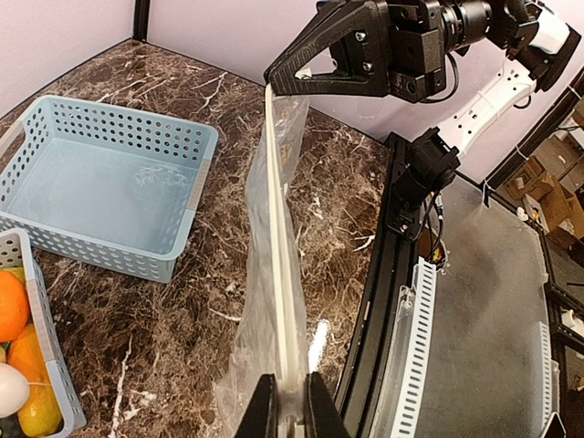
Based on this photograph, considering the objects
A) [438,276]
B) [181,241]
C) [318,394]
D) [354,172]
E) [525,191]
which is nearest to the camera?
[318,394]

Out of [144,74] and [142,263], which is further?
[144,74]

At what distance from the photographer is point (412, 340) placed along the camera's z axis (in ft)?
1.305

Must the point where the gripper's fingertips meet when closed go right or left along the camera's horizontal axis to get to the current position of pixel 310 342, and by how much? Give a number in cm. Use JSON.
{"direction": "right", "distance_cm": 3.0}

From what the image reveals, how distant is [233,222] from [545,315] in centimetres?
70.6

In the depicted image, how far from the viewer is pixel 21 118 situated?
31.2 centimetres

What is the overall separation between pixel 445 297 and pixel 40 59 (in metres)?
0.886

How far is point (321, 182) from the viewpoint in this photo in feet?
1.731

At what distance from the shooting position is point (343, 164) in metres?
0.572

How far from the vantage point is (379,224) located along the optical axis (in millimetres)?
511

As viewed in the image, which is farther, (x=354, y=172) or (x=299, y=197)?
(x=354, y=172)

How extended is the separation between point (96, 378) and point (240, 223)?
274 mm

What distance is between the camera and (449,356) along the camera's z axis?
0.398 meters

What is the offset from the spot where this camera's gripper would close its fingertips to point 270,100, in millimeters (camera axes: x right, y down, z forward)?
(-10, -123, 80)

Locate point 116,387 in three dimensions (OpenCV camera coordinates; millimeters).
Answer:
(-176, 175, 264)

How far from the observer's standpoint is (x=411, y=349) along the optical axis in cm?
38.9

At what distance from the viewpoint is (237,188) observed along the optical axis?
466 mm

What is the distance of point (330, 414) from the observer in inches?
2.59

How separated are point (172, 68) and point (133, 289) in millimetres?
503

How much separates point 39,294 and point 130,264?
0.106 m

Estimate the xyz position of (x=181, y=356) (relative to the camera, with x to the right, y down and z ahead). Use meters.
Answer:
(-0.112, 0.148, 0.307)

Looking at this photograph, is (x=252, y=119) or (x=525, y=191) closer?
(x=252, y=119)

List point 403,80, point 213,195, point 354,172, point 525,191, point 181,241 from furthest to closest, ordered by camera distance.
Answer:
point 525,191 → point 354,172 → point 213,195 → point 181,241 → point 403,80

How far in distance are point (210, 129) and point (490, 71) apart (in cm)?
58.7

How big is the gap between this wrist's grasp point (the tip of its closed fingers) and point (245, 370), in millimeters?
254

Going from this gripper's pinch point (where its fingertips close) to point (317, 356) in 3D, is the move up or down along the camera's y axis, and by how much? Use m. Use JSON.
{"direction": "down", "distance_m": 0.109}

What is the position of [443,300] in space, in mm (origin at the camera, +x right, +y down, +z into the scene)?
(262, 131, 456)
